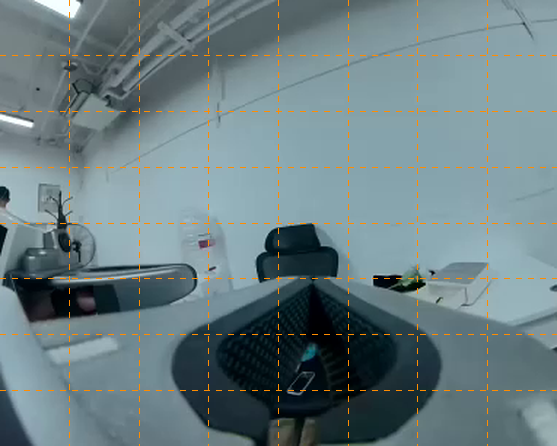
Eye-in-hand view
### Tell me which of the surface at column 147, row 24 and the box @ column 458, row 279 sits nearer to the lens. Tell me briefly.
The box @ column 458, row 279 is closer to the camera.

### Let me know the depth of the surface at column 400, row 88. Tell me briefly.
1.02 meters from the camera.

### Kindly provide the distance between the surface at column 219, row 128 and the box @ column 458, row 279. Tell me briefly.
That's roughly 1.92 meters.

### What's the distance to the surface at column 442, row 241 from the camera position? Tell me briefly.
The surface at column 442, row 241 sits about 1.01 meters away.

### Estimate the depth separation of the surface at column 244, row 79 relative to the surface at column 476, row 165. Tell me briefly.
I'd say 0.76 meters.

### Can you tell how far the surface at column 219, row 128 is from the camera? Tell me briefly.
1.77 meters, roughly.

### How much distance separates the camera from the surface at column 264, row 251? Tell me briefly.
It's about 1.61 meters away.

